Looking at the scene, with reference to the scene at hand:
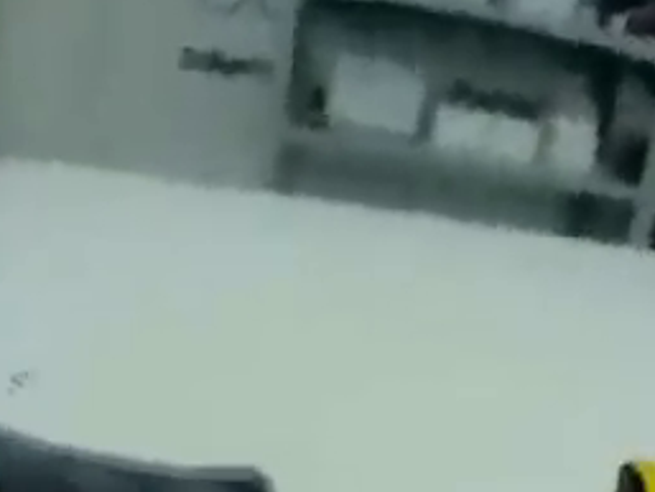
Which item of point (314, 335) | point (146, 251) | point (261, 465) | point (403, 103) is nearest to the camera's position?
point (261, 465)

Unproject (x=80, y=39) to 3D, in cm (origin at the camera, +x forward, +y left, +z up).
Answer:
(252.5, 131.4, 110.4)

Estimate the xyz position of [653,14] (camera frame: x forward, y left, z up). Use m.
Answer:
(2.397, -1.836, 1.242)

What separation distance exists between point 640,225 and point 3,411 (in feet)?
8.29

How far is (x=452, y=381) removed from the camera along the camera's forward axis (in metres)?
0.42

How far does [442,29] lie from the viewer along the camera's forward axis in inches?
100.04

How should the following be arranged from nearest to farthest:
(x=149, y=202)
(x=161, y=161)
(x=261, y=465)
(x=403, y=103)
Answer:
(x=261, y=465), (x=149, y=202), (x=403, y=103), (x=161, y=161)

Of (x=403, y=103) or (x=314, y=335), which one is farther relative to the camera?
(x=403, y=103)

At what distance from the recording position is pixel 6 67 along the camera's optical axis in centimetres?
252.0

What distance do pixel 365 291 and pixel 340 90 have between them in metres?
1.82

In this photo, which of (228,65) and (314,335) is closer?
(314,335)

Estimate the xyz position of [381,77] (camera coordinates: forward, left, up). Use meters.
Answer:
(2.234, -0.237, 0.717)

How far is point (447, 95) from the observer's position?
2640mm

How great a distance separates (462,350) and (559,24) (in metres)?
1.84

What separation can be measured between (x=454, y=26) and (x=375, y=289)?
2365mm

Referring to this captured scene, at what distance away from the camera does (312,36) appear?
253.5cm

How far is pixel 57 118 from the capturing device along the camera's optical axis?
264.0 centimetres

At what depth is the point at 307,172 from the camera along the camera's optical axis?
2.65 metres

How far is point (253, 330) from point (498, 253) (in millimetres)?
430

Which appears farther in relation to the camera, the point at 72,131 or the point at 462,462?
the point at 72,131

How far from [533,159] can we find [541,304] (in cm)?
195.5

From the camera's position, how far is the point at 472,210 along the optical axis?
2763 millimetres

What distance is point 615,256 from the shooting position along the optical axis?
2.669ft
